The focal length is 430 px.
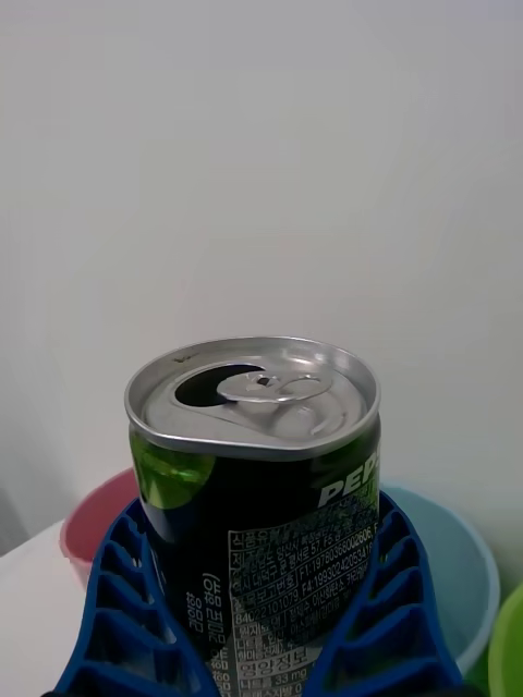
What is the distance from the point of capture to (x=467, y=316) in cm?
23.7

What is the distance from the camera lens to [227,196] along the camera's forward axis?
0.317m

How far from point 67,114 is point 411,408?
410 mm

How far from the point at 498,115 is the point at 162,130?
241 mm

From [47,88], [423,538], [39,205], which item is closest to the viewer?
[423,538]

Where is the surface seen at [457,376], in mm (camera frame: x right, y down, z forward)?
(118, 14, 252)

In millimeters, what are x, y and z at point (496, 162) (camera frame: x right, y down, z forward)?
(116, -92, 205)

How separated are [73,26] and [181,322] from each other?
0.269 metres

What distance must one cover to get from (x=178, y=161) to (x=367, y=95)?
16.2 cm

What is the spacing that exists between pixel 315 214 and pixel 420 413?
14.5 centimetres

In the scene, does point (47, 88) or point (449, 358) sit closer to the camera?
point (449, 358)

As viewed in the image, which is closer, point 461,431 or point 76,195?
point 461,431

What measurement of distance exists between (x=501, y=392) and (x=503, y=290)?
0.192ft

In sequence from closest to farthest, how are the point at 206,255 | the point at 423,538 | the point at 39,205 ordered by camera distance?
the point at 423,538, the point at 206,255, the point at 39,205

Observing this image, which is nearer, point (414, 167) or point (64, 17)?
point (414, 167)

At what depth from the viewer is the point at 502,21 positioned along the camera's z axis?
7.36 inches

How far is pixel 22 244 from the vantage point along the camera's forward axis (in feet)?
1.830

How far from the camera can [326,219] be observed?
272 millimetres

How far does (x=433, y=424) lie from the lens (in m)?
0.272

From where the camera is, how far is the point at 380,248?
25.6cm

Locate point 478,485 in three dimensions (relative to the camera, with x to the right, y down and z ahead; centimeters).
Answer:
(13.9, 8.4, 26.7)

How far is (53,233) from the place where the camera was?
49.6 cm

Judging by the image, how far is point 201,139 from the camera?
315 mm
